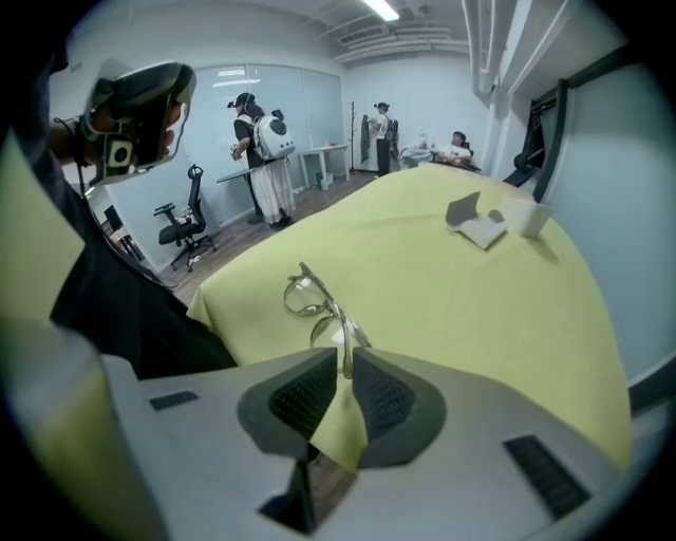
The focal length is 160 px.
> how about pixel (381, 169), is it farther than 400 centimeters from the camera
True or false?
false
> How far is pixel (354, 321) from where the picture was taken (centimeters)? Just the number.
16.5
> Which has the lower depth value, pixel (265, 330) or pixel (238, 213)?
pixel (265, 330)
